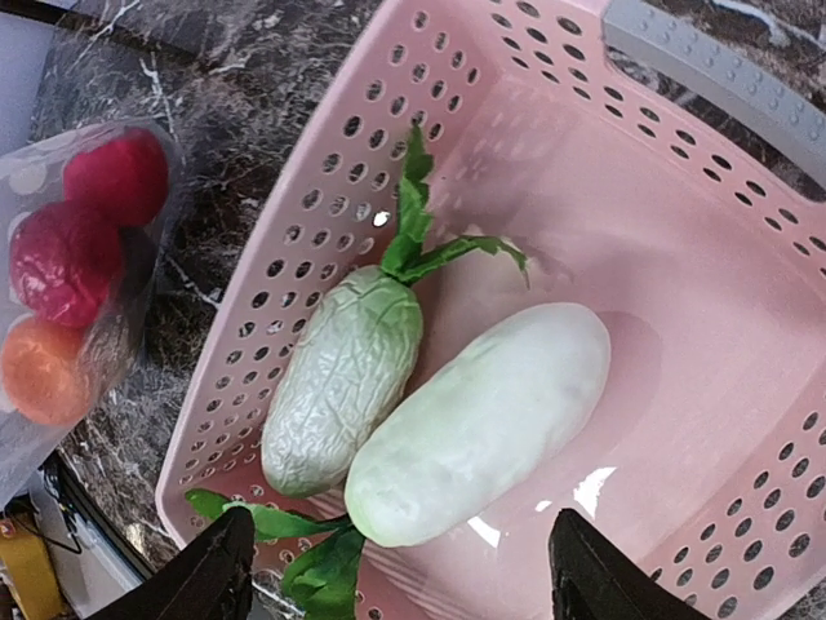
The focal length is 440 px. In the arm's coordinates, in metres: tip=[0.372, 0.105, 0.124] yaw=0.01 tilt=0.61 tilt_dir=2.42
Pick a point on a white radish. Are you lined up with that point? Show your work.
White radish: pixel (520, 393)
Going straight down, the gripper lands at: (479, 455)
Error right in the picture: about 0.012 m
Error up in the picture: about 0.023 m
Picture right, in the arm's axes = (cos(yaw), sin(yaw)) = (cos(0.01), sin(0.01)) = (1.000, 0.010)
Picture up, in the arm's axes = (-sin(yaw), cos(yaw)) = (-0.010, 1.000)
Move = error right * picture right + error up * picture up = 0.012 * (1.000, 0.010) + 0.023 * (-0.010, 1.000) = (0.012, 0.023) m
Goal = tip + move = (0.372, 0.105) + (0.012, 0.023) = (0.384, 0.128) m
Distance to move = sqrt(0.012^2 + 0.023^2) = 0.026 m
Lined up (within 0.02 m)? 0.026 >= 0.02, so no
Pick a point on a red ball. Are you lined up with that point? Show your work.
Red ball: pixel (121, 177)
Going straight down, the gripper lands at: (479, 455)
Error right in the picture: about -0.226 m
Error up in the picture: about 0.130 m
Picture right, in the arm's axes = (cos(yaw), sin(yaw)) = (cos(0.01), sin(0.01)) = (1.000, 0.010)
Picture up, in the arm's axes = (-sin(yaw), cos(yaw)) = (-0.010, 1.000)
Move = error right * picture right + error up * picture up = -0.226 * (1.000, 0.010) + 0.130 * (-0.010, 1.000) = (-0.227, 0.128) m
Goal = tip + move = (0.372, 0.105) + (-0.227, 0.128) = (0.145, 0.233) m
Distance to move = sqrt((-0.227)^2 + 0.128^2) = 0.261 m
Lined up (within 0.02 m)? 0.261 >= 0.02, so no
